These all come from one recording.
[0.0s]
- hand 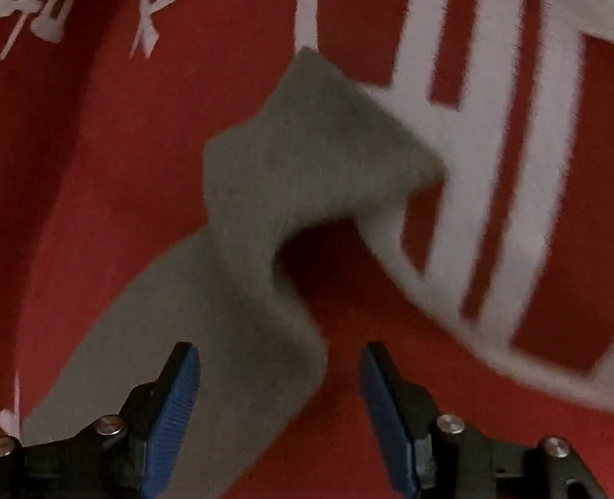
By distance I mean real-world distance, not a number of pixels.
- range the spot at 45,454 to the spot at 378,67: 18.4 cm
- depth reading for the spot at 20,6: 21.3 cm
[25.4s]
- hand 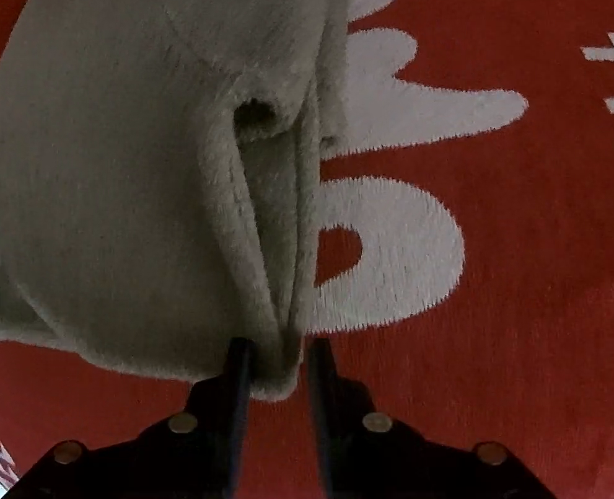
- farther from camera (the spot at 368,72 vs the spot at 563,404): The spot at 368,72
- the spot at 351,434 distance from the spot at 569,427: 10.8 cm
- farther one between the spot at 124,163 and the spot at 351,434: The spot at 124,163
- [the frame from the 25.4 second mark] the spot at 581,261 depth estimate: 12.3 cm
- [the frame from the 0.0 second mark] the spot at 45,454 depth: 6.6 cm
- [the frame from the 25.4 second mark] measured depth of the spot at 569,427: 11.7 cm
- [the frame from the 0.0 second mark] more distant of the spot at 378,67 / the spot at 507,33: The spot at 378,67
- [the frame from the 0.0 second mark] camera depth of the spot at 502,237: 13.2 cm
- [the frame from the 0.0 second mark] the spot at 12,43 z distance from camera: 22.4 cm
